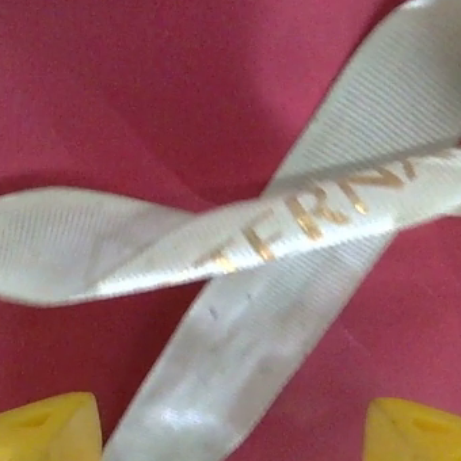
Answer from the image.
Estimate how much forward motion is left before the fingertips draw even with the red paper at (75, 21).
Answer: 4.3 centimetres
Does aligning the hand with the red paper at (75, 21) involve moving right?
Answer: no
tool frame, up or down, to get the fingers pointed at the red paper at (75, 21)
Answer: up
